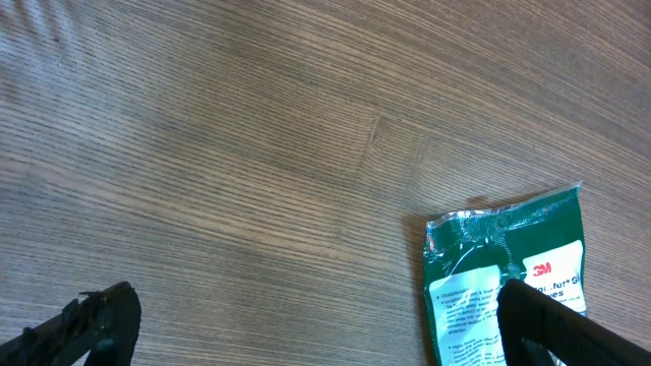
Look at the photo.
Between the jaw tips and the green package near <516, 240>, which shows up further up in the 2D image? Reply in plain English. The green package near <516, 240> is further up in the 2D image.
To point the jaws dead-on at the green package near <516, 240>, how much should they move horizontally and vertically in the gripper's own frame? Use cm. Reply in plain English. The in-plane displacement from the gripper axis to the green package near <516, 240> amounts to 13.2 cm to the right and 6.2 cm down.
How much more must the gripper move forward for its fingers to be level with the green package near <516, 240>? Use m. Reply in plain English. Ignoring sideways offset, the green package near <516, 240> is ahead of the fingertips along the gripper's axis by 0.116 m.
